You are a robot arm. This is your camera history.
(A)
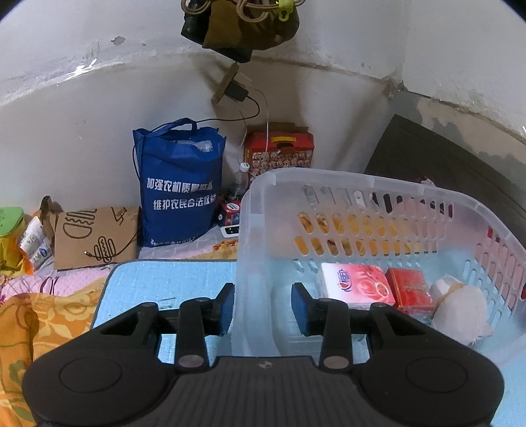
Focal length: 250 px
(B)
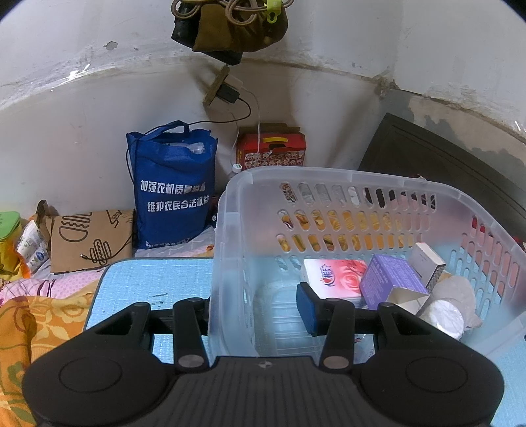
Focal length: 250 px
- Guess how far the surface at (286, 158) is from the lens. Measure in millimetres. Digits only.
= 882
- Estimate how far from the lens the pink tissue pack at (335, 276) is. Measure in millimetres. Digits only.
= 224
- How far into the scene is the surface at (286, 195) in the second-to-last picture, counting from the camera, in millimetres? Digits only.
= 191
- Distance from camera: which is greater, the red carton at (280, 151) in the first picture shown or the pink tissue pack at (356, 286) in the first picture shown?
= red carton
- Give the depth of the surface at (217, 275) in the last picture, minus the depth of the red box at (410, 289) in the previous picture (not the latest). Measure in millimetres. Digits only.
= -92
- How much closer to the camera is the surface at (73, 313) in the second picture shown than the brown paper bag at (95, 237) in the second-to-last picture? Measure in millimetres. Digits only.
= 191
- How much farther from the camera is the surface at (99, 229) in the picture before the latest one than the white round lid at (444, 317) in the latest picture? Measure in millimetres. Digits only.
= 506
